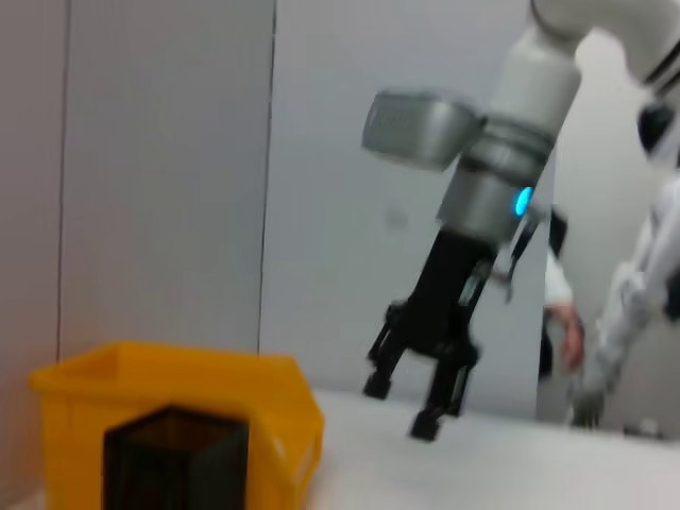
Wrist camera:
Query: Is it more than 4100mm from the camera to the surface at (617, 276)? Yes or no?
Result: No
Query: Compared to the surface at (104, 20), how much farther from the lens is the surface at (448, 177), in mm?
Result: Roughly 272mm
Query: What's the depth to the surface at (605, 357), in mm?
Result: Roughly 1872mm
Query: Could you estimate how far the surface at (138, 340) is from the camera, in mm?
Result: Roughly 695mm
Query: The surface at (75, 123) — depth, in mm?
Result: Roughly 581mm
